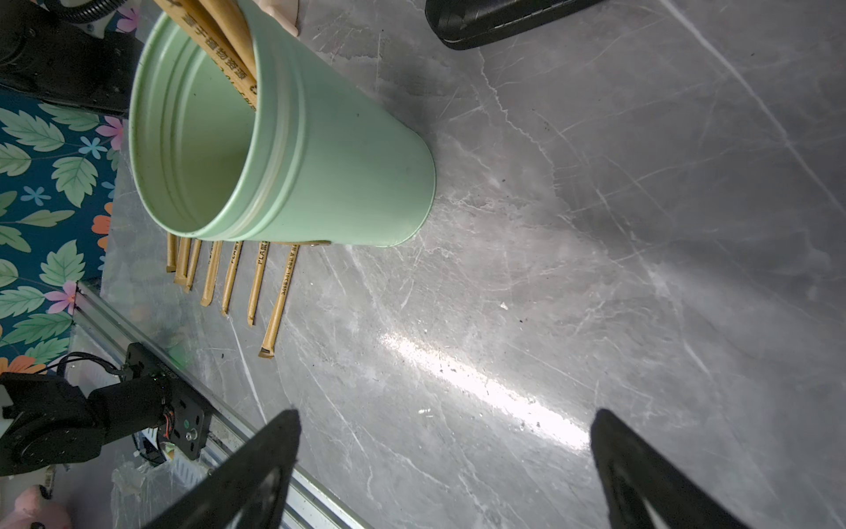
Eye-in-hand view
Q1. how far away is the container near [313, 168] from the camera in this shot
A1. It's roughly 13.8 centimetres from the lens.

Q2. Is the gripper's aim off the container by no more than 4 centimetres? Reply YES or NO.
A2. NO

